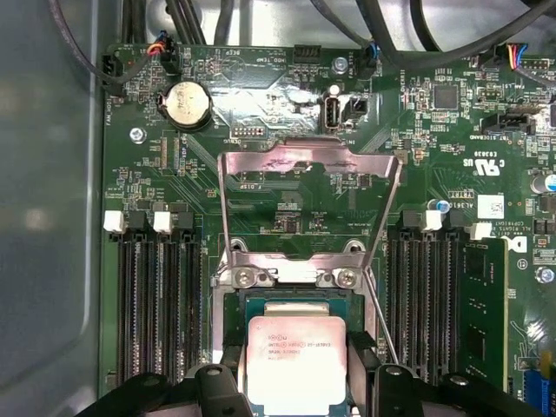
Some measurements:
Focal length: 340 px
Input: Teleop here, how wide is the small white sticker at column 489, row 204 so I can set the jaws in meters? Digits only.
Output: 0.013
